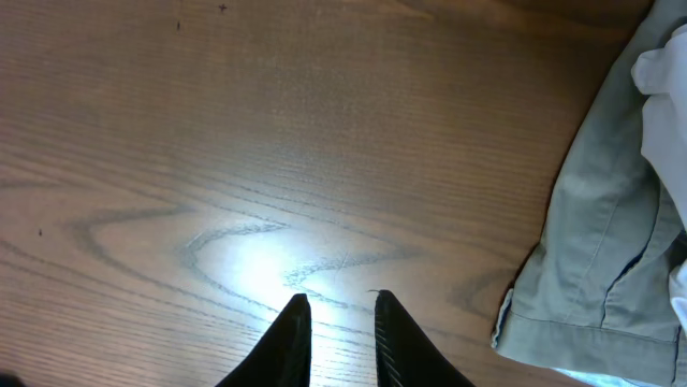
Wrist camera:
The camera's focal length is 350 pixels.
depth to the white cloth at x=659, y=70 (mm)	242
the white cloth at x=659, y=70 offset from gripper (L/R) (mm)	right: 222
Aim at the white cloth at x=659, y=70 image vertical direction	up
